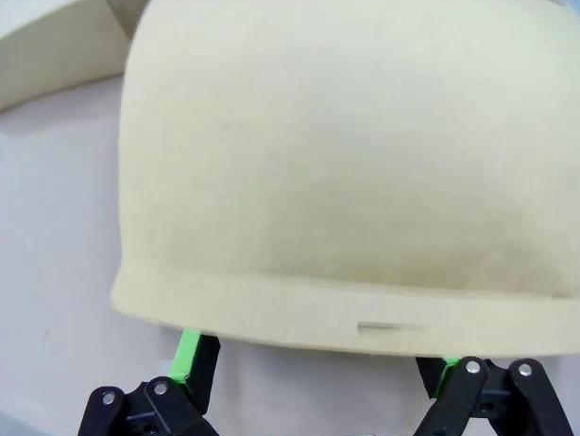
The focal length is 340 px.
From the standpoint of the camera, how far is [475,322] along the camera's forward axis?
109 mm

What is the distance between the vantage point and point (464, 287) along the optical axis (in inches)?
4.54

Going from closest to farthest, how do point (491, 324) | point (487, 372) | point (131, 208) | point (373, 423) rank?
point (487, 372)
point (491, 324)
point (131, 208)
point (373, 423)

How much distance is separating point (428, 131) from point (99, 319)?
21.0 centimetres

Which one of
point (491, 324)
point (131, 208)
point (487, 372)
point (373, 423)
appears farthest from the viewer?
point (373, 423)

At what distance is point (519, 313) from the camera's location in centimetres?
10.5

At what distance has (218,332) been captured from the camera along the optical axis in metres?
0.122

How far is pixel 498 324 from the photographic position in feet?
0.346

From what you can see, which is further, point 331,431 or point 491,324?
point 331,431

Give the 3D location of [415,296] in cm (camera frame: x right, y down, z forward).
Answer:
(4.6, 2.9, 11.8)

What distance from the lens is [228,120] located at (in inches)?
5.19

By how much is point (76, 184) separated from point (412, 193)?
0.745 ft

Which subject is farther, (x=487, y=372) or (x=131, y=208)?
(x=131, y=208)

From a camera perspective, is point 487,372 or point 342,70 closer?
point 487,372

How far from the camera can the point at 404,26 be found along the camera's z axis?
124 mm

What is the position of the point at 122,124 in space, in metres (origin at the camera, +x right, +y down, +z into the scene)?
(-0.075, -0.042, 0.138)

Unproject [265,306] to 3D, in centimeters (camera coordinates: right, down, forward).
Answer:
(-0.9, 3.3, 12.4)

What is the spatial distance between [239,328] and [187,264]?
3.3cm

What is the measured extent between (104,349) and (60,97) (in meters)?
0.222

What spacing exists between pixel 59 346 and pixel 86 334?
2.7 centimetres

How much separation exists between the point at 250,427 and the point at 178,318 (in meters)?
0.088

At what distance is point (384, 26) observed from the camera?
0.125 meters

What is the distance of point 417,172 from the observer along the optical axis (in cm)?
11.9
